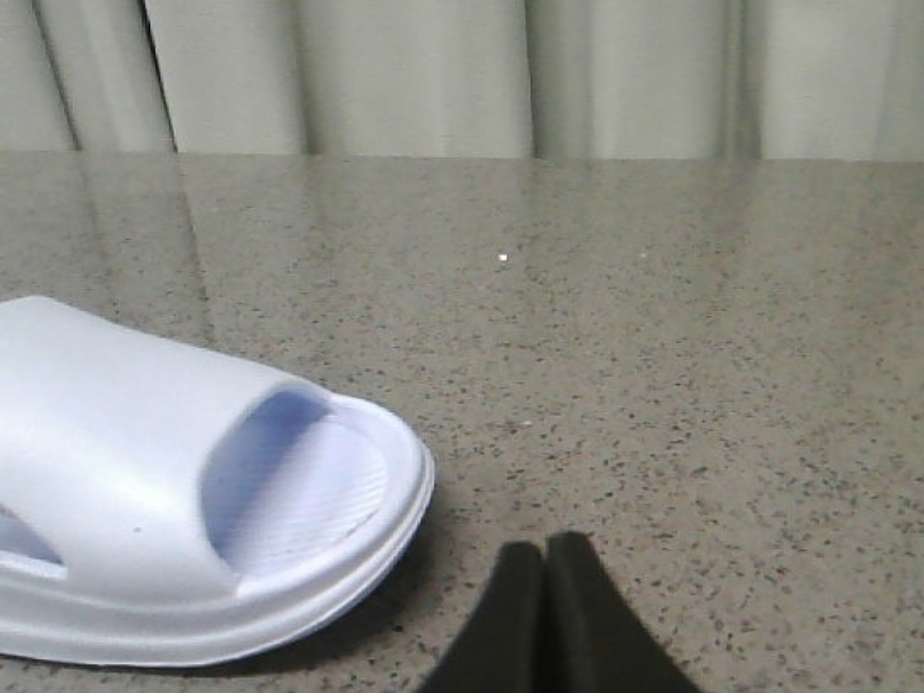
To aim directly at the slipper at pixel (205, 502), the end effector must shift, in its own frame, down.
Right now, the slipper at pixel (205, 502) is 4.4 inches from the gripper tips.
